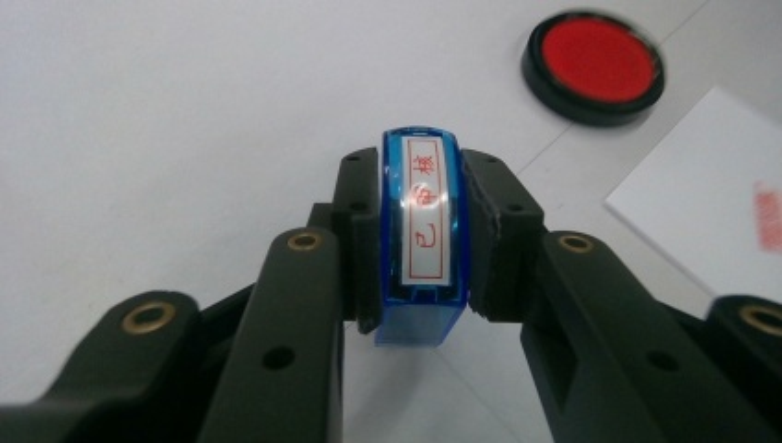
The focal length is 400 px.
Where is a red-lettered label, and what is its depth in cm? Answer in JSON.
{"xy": [426, 224], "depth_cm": 9.7}
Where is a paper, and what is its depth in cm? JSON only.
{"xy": [696, 198], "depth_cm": 18.0}
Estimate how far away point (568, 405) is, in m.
0.07
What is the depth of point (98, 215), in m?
0.16
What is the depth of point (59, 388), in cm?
4.9
